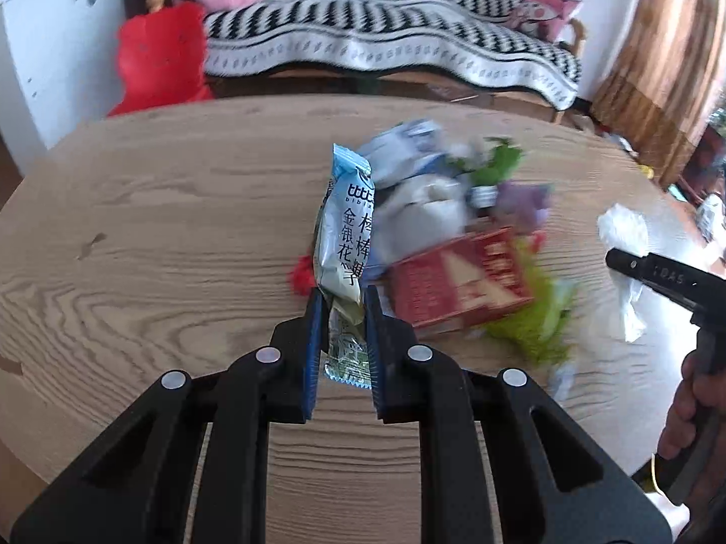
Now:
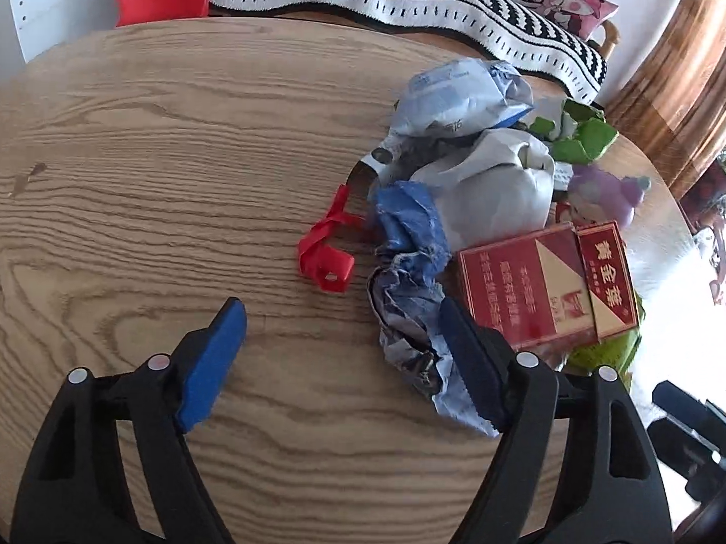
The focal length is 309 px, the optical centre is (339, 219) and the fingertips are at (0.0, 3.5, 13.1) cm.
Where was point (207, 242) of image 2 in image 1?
[236, 277]
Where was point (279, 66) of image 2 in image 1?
[272, 141]
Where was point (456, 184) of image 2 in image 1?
[385, 220]
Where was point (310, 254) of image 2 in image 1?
[298, 277]
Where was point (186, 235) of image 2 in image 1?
[221, 274]
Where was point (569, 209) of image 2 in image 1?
[493, 220]
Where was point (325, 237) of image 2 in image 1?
[307, 265]
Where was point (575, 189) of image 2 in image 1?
[497, 203]
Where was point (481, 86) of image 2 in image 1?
[395, 150]
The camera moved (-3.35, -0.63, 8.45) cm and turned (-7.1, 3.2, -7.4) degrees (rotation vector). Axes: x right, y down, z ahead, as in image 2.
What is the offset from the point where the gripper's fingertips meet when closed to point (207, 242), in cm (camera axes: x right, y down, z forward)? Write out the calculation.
In image 1: (236, 277)
Lens distortion: too large to triangulate
Estimated depth ≈ 14.5 cm
Right of the camera ≈ -6.6 cm
Down from the camera ≈ 1.2 cm
From the fingertips = (right, down, depth) − fingertips = (-6.6, 1.2, 14.5) − (0.0, 3.5, 13.1) = (-6.6, -2.3, 1.4) cm
Between the fingers? no
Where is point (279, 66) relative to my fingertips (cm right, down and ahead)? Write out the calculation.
In image 1: (272, 141)
Lens distortion: too large to triangulate
Estimated depth ≈ 25.1 cm
Right of the camera ≈ -5.4 cm
Down from the camera ≈ -13.8 cm
From the fingertips = (right, down, depth) − fingertips = (-5.4, -13.8, 25.1) − (0.0, 3.5, 13.1) = (-5.4, -17.3, 12.0) cm
Between the fingers? no
